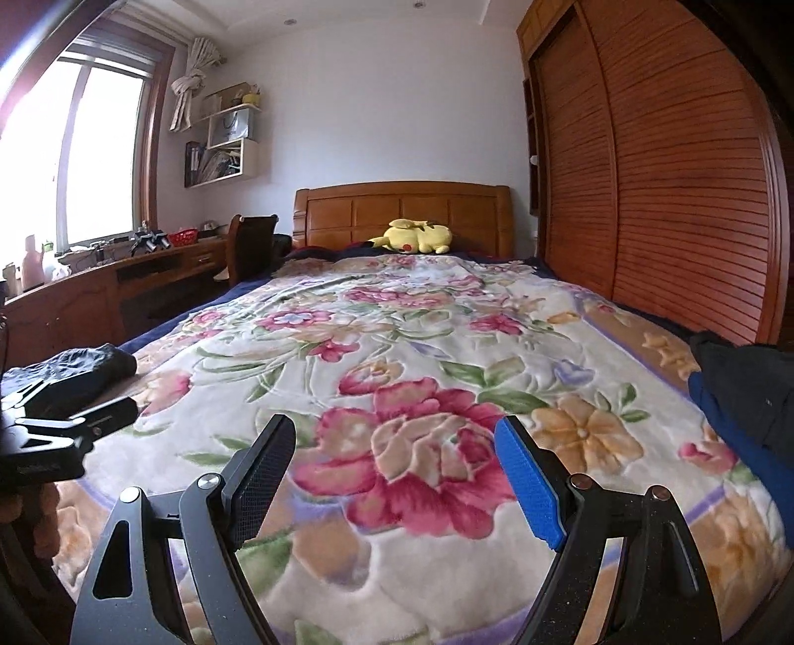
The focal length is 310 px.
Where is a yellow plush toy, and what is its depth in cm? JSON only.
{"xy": [409, 236], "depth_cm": 162.7}
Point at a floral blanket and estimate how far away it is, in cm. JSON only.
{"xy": [395, 532], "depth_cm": 18.8}
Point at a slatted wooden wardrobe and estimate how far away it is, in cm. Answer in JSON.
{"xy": [619, 223], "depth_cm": 78.5}
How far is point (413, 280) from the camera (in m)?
1.169
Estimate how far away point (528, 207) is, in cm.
177.9
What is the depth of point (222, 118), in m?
1.493
